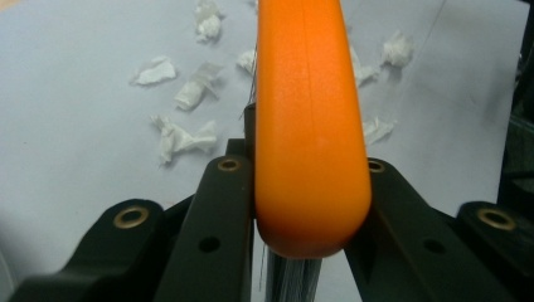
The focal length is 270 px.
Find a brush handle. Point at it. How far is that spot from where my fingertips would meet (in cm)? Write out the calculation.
Where the fingertips would meet: pixel (279, 139), depth ≈ 10.8 cm
Brush handle: pixel (312, 170), depth ≈ 7.0 cm
Ahead = object depth - fingertip depth = 7.0 - 10.8 = -3.8 cm
Right of the fingertips ≈ 0.7 cm
Down from the fingertips ≈ 1.0 cm
Straight-line distance = sqrt(ahead^2 + right^2 + down^2) = sqrt((-3.8)^2 + 0.7^2 + 1.0^2) = 4.0 cm
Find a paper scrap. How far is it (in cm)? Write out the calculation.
Location: (156, 72)
Edge pixels: (132, 77), (171, 65)
Span in the image = sqrt((171 - 132)^2 + (77 - 65)^2) = 41 px
Actual span ≈ 3.7 cm
Distance = focal length * actual span / span in the image = 270 * 3.7 / 41 = 24.4 cm
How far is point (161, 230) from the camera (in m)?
0.07
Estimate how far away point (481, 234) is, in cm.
6.0
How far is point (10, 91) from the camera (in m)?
0.23
